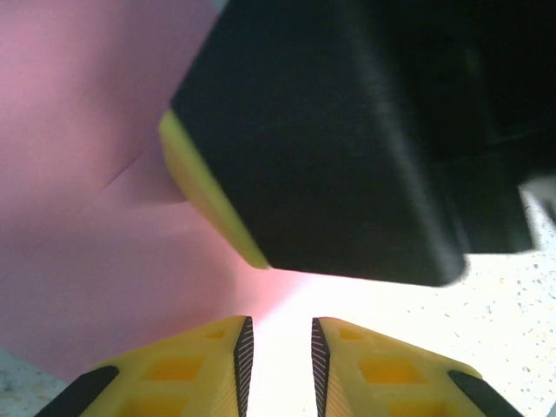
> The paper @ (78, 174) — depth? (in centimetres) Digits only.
8.4
